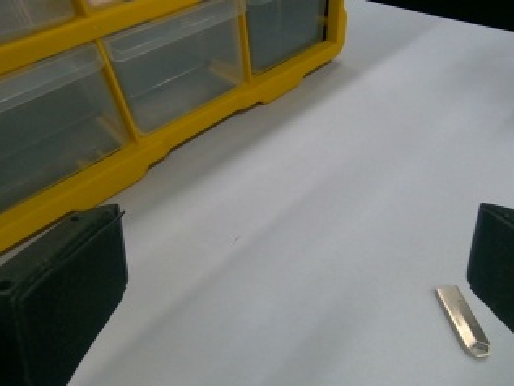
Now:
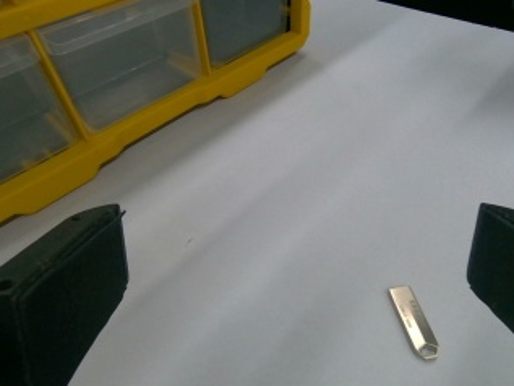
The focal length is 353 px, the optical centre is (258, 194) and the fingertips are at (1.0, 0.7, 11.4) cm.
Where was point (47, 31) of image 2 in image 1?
[111, 40]
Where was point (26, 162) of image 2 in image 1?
[82, 163]
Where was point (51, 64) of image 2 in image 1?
[112, 69]
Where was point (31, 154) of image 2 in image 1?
[86, 155]
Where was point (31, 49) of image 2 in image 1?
[97, 56]
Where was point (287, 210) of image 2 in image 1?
[330, 211]
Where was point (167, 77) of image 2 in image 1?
[209, 83]
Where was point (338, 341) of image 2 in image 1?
[387, 337]
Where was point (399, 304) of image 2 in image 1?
[447, 303]
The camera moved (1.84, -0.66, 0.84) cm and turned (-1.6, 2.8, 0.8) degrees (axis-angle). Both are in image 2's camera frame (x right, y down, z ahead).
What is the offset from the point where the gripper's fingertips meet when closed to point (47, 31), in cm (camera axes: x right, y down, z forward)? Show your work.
Same point in image 1: (111, 40)
Lens distortion: small
Without the rotation = (111, 40) rotated by (1.6, -2.8, -0.8) degrees = (86, 27)
Disparity in x = 86 - 47 = 39 px
Pixels from centre = 86 - 258 = -172 px
Depth = (focal length * move right - pixels from centre * move ahead) / disparity = (353 * 1.84 - (-172) * 0.84) / 39 = (649.52 - (-144.48)) / 39 = 794 / 39 = 20.4 cm
Right of the camera = (x - centre x) * depth / focal length = (47 - 258) * 20.4 / 353 = -12.2 cm
Down from the camera = (y - centre y) * depth / focal length = (31 - 194) * 20.4 / 353 = -9.4 cm
From the fingertips = (right, down, depth) - fingertips = (-12.2, -9.4, 20.4) - (1.0, 0.7, 11.4) = (-13.2, -10.1, 9.0) cm
Between the fingers? no
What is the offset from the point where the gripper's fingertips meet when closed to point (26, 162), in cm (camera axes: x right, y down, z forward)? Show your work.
Same point in image 1: (82, 163)
Lens distortion: small
Without the rotation = (82, 163) rotated by (1.6, -2.8, -0.8) degrees = (59, 155)
Disparity in x = 59 - 26 = 33 px
Pixels from centre = 59 - 258 = -199 px
Depth = (focal length * move right - pixels from centre * move ahead) / disparity = (353 * 1.84 - (-199) * 0.84) / 33 = (649.52 - (-167.16)) / 33 = 816.68 / 33 = 24.7 cm
Right of the camera ≈ -16.4 cm
Down from the camera ≈ -2.3 cm
From the fingertips = (right, down, depth) - fingertips = (-16.4, -2.3, 24.7) - (1.0, 0.7, 11.4) = (-17.4, -3.0, 13.3) cm
Between the fingers? no
